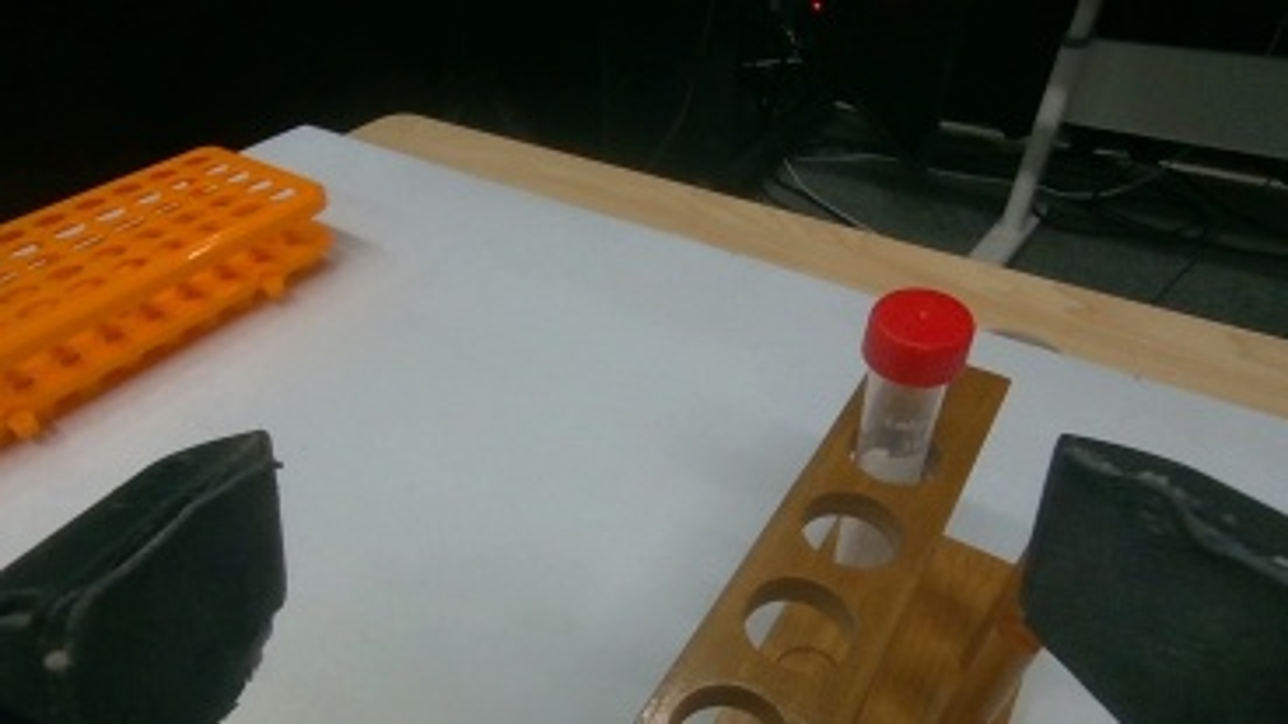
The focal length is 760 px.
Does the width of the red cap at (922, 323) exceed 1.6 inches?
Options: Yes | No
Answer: No
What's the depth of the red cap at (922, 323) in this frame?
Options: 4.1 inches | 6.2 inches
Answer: 6.2 inches
